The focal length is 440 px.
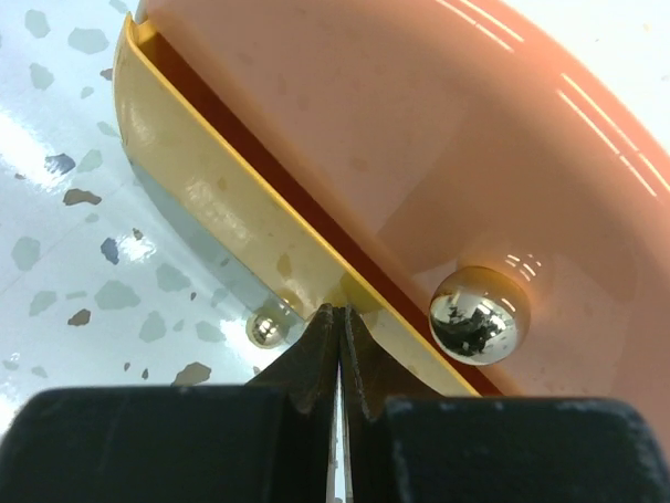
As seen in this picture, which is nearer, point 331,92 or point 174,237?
point 331,92

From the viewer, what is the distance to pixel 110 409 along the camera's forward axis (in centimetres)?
3.3

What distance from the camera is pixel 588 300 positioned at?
0.306ft

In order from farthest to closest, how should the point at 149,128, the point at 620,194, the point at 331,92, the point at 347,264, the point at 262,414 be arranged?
the point at 149,128
the point at 347,264
the point at 331,92
the point at 620,194
the point at 262,414

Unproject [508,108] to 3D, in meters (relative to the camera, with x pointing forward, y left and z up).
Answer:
(0.081, -0.032, 0.027)

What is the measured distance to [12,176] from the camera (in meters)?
0.246

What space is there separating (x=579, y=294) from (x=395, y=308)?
0.164ft

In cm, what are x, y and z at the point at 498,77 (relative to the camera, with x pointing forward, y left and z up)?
(7.9, -3.0, 3.2)

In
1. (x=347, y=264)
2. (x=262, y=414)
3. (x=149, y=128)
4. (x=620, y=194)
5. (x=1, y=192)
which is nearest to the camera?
(x=262, y=414)

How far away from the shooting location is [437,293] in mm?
106

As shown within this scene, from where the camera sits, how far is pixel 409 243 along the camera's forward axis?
0.113m

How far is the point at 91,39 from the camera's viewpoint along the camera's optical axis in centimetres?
26.4

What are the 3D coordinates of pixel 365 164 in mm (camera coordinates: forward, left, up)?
(106, -7, 21)

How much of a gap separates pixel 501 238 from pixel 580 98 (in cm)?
3.2

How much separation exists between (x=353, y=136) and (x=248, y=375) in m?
0.225

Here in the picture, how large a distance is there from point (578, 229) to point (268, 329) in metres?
0.237

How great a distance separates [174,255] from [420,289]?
200 millimetres

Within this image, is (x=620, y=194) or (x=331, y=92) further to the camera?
(x=331, y=92)

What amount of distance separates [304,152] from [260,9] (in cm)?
3.4

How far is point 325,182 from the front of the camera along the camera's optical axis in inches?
4.63

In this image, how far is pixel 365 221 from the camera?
0.117 meters

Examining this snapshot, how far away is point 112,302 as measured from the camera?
0.858 feet

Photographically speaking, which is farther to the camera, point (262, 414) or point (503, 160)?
point (503, 160)
